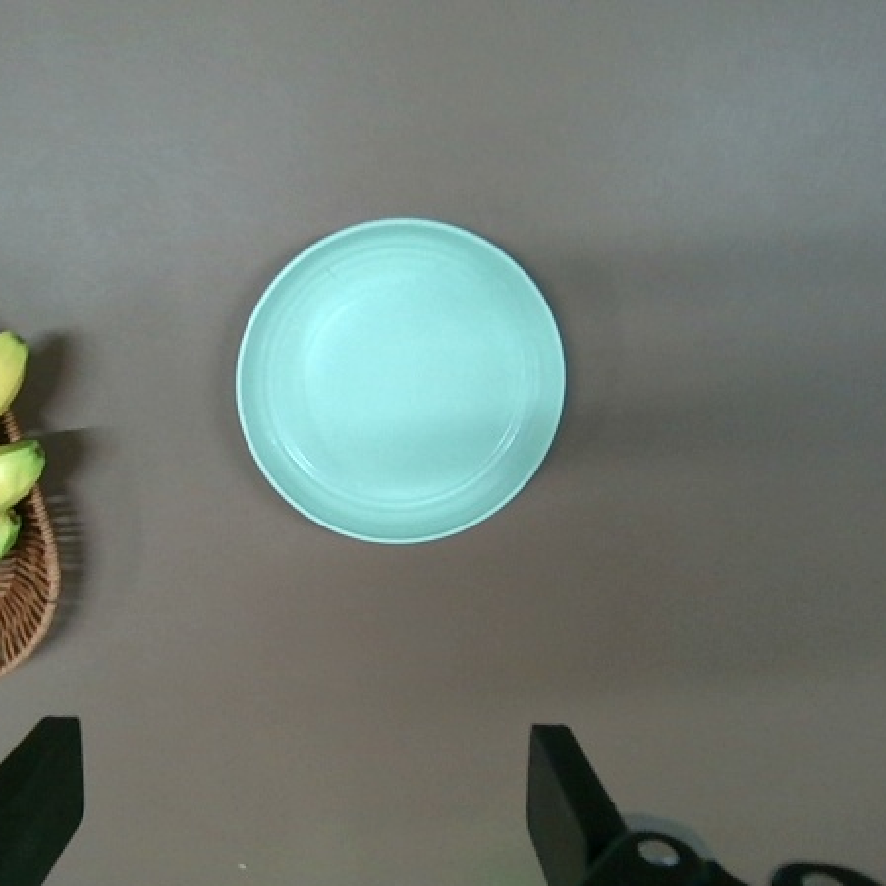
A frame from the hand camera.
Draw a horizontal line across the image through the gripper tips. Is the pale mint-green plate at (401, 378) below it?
no
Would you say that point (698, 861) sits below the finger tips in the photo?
yes
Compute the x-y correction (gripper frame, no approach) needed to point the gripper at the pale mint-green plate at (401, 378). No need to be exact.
right by 40 millimeters, then up by 98 millimeters
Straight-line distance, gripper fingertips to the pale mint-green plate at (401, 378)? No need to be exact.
344 millimeters
